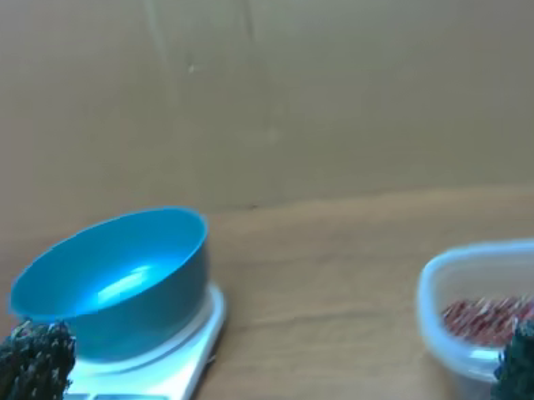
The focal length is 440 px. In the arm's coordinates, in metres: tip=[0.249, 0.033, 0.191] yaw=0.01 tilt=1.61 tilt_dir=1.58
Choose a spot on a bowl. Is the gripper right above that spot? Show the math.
Bowl: pixel (111, 286)
Spot straight below the gripper: below the image
Gap right in the image ≈ -0.215 m
Gap up in the image ≈ 0.297 m
Image right, in the arm's axes = (cos(yaw), sin(yaw)) = (cos(0.01), sin(0.01)) = (1.000, 0.010)
Image up, in the arm's axes = (-sin(yaw), cos(yaw)) = (-0.010, 1.000)
Move = gap right × image right + gap up × image up = -0.215 × (1.000, 0.010) + 0.297 × (-0.010, 1.000) = (-0.218, 0.295) m
Target = tip + move = (0.249, 0.033) + (-0.218, 0.295) = (0.031, 0.328) m
Distance to move = √((-0.218)² + 0.295²) = 0.367 m
Lined up (within 0.02 m)? 0.367 ≥ 0.02, so no
